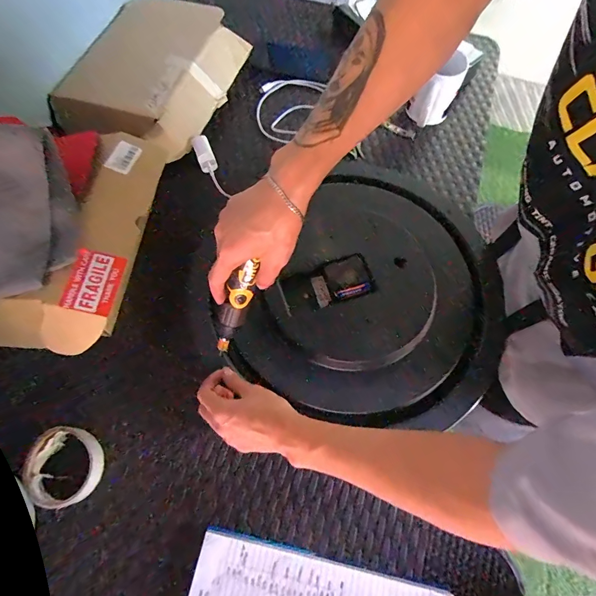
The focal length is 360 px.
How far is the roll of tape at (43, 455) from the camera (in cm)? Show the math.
Edge pixels: (22, 468), (104, 467)
Real size ≈ 10.2 cm
Apparent size = sqrt((104 - 22)^2 + (468 - 467)^2) = 82 px
Depth = focal length * real size / apparent size = 360 * 10.2 / 82 = 44.8 cm
